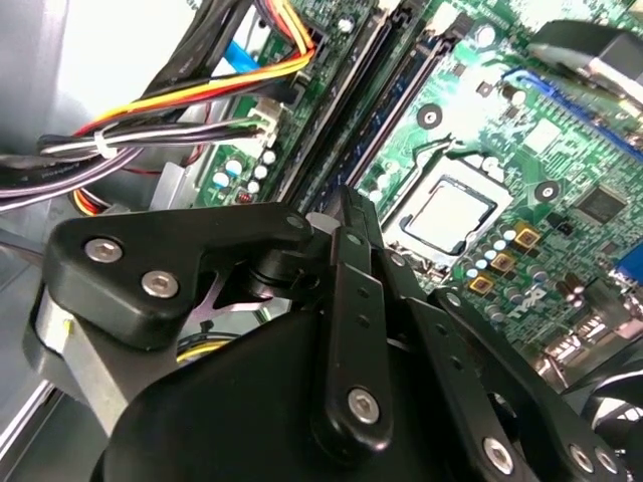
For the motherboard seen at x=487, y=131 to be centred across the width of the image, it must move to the left.
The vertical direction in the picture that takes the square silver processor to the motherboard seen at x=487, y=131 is up.
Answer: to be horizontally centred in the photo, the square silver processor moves left.
